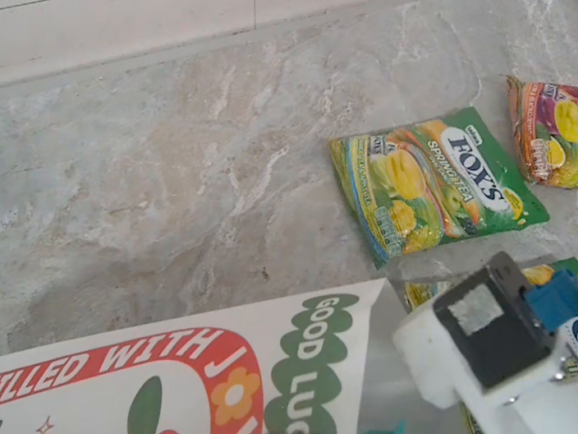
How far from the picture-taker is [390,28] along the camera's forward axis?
2.122 feet

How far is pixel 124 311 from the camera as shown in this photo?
17.69 inches

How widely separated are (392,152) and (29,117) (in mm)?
359

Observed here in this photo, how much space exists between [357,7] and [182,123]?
27.3cm

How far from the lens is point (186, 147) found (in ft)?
1.757

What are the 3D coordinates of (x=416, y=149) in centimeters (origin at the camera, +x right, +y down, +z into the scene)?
(11.9, -6.1, 51.2)

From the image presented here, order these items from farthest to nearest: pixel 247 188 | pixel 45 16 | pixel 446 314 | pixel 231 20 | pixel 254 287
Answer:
pixel 231 20 → pixel 45 16 → pixel 247 188 → pixel 254 287 → pixel 446 314

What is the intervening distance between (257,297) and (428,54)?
0.345 metres

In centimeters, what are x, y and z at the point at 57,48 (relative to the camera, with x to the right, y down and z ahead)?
(-25.4, -17.3, 58.4)

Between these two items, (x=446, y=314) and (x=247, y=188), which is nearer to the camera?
(x=446, y=314)

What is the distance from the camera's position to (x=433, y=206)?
1.565ft

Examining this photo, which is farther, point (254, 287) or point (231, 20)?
point (231, 20)

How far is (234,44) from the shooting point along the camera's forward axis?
615mm

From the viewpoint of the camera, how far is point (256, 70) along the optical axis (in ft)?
1.957

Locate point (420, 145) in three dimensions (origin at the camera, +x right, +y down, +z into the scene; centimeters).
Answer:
(12.5, -6.5, 51.9)

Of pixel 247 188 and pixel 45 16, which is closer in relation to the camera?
pixel 247 188

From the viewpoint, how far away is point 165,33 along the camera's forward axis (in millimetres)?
621

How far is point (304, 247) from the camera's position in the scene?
488 millimetres

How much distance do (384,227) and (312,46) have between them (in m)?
0.253

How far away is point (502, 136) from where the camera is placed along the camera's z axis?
1.862 ft

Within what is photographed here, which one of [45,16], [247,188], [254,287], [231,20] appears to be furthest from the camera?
[231,20]

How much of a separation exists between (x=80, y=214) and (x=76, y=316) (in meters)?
0.090

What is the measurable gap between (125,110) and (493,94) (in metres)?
0.398
